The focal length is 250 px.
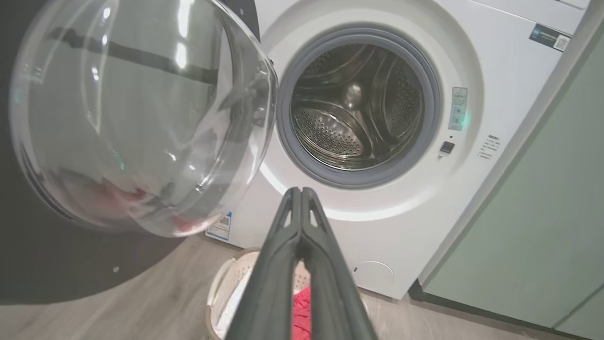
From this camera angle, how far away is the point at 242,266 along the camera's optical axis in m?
0.587

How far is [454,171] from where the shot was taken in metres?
0.509

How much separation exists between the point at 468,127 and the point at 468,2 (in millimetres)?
216

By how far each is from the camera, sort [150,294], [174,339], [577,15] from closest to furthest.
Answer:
[577,15]
[174,339]
[150,294]

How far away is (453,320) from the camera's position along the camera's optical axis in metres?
0.719

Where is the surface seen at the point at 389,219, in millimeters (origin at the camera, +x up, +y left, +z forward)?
(-118, -208, 589)

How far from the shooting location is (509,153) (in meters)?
0.474

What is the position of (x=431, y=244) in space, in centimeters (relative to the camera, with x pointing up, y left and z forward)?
(-18.0, -31.3, 59.6)

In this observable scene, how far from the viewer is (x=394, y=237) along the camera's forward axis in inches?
23.97

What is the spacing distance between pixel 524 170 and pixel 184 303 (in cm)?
79.6

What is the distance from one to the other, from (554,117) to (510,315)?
57.4cm

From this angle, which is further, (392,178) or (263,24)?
(392,178)

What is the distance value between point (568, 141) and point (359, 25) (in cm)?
45.5

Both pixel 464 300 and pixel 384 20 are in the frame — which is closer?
pixel 384 20

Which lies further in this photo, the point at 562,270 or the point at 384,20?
the point at 562,270

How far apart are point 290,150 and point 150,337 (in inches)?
19.36

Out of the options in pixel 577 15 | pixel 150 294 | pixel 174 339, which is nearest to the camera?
pixel 577 15

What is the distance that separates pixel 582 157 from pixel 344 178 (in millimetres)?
473

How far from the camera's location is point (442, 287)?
2.161ft

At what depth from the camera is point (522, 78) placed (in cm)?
40.7

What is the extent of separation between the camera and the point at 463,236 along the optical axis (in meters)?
0.575

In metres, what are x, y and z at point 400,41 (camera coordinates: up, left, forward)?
(0.230, -0.175, 0.433)

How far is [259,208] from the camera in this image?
65.6 cm
